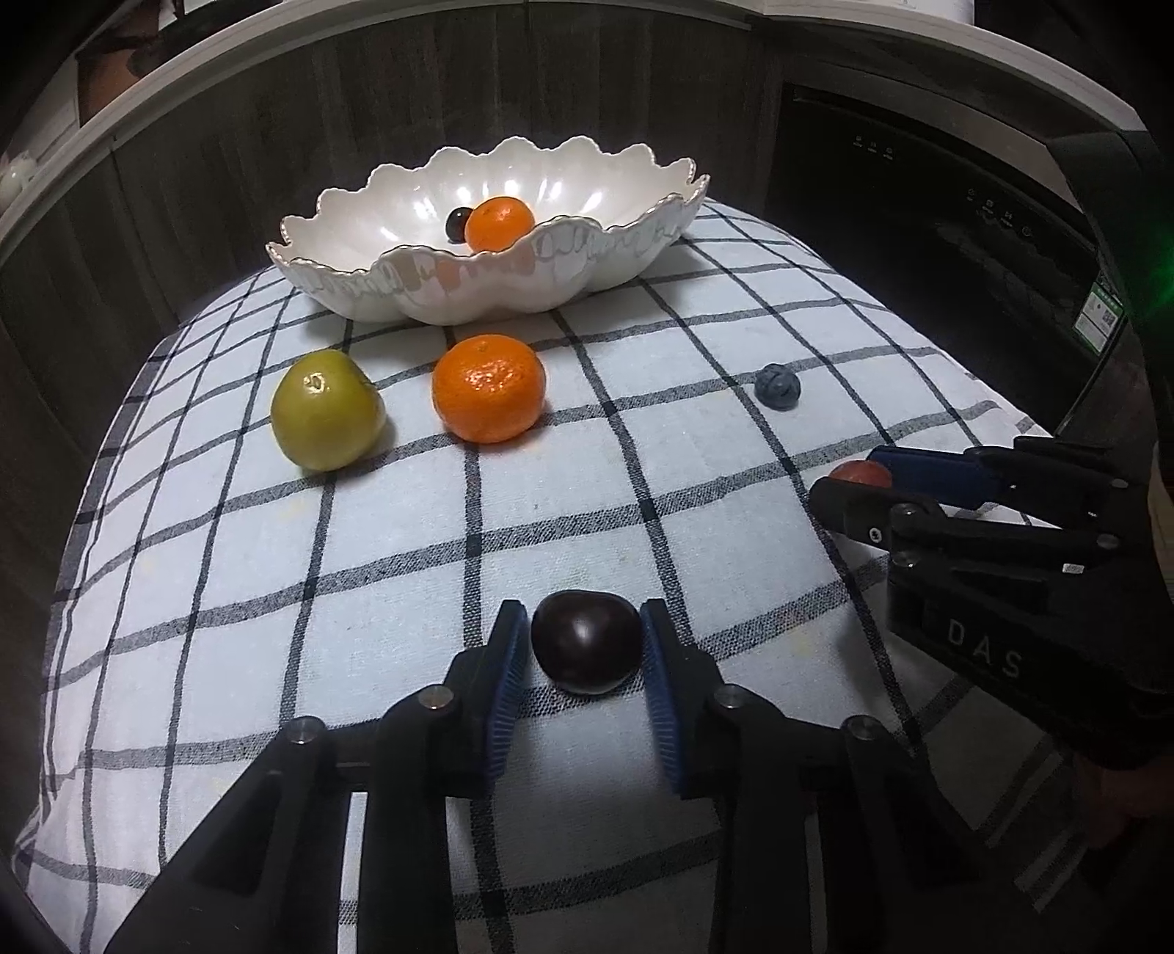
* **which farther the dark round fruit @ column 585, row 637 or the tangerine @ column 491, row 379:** the tangerine
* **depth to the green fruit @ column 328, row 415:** 0.143 metres
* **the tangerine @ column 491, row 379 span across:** 0.042 metres
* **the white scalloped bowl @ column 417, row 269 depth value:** 0.157 metres
